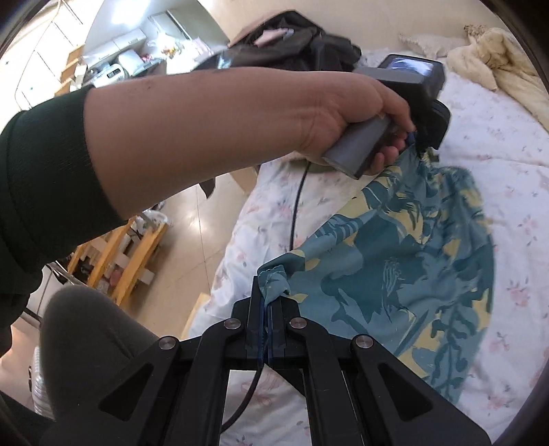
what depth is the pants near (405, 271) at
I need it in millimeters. 203 mm
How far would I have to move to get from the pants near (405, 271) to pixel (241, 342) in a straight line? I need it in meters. 0.217 m
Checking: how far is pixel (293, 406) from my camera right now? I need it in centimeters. 18.2 cm
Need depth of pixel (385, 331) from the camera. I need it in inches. 7.1 in
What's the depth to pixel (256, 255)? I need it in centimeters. 34.4 cm
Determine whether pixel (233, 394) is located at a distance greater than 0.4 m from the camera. No
